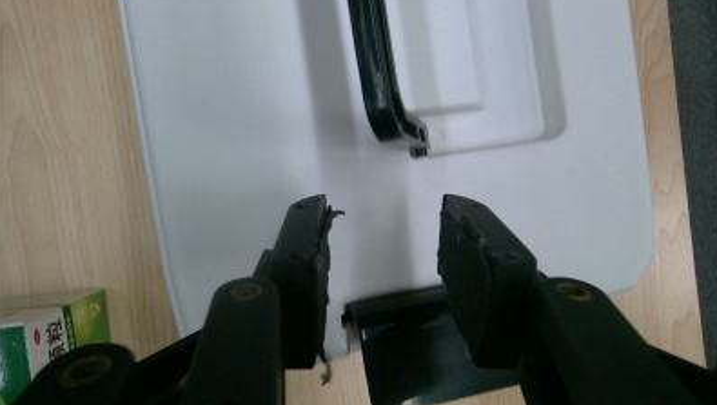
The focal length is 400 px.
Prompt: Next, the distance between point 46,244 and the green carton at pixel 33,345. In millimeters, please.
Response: 89 millimeters or so.

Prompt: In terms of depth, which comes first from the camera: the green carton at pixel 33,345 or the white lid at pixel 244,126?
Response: The white lid is nearer the lens.

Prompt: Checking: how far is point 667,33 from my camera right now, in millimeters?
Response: Around 314 millimeters.

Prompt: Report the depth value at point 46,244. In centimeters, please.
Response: It's roughly 24.5 centimeters from the lens.

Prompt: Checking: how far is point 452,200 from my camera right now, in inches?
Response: That's 3.8 inches.

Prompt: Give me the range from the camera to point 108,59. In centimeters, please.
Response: 25.1 centimeters, roughly.

